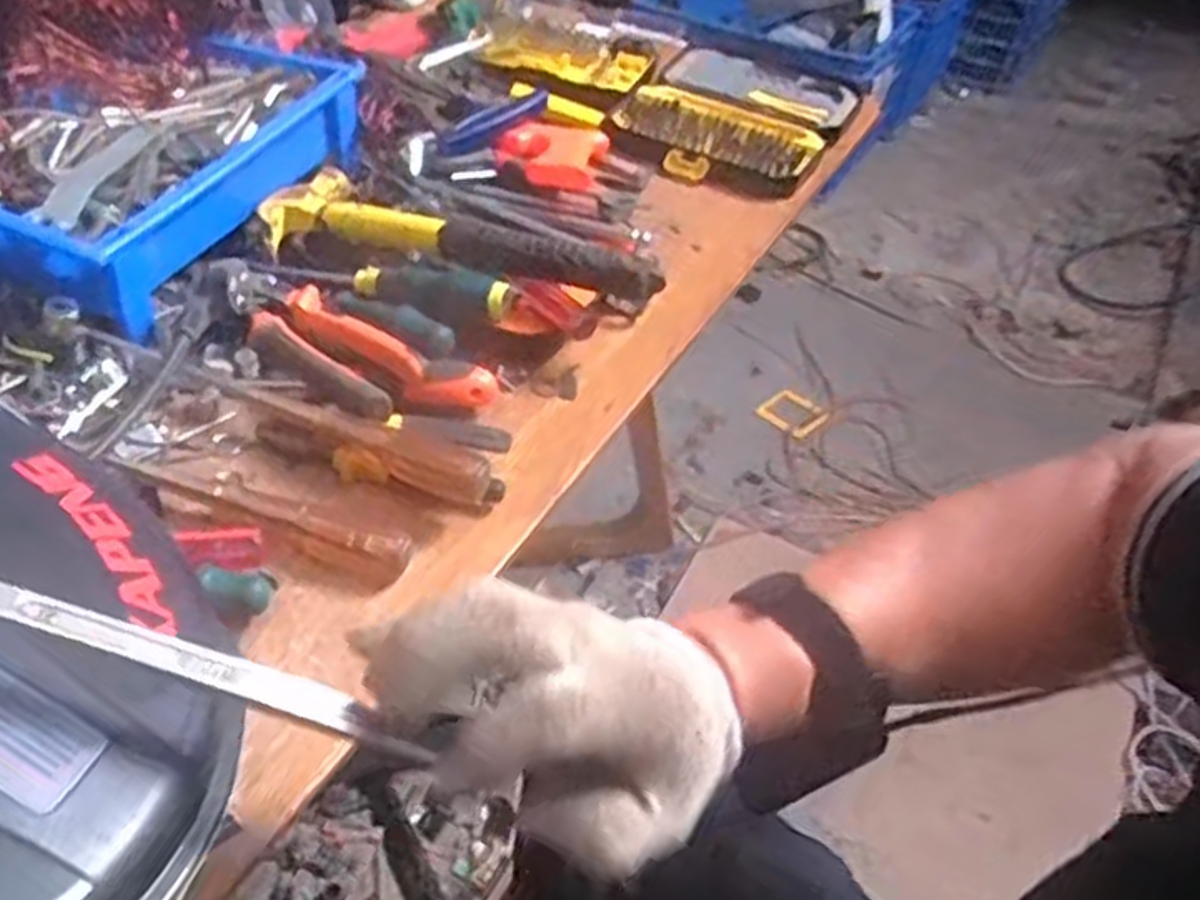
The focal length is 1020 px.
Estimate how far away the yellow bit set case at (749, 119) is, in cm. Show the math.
Edge pixels: (640, 85), (822, 156)
Actual size ≈ 19.0 cm
Size in the image = √((822 − 640)² + (156 − 85)²) = 195 px
Distance from the camera = focal length × actual size ÷ size in the image = 1020 × 19.0 ÷ 195 = 99.4 cm
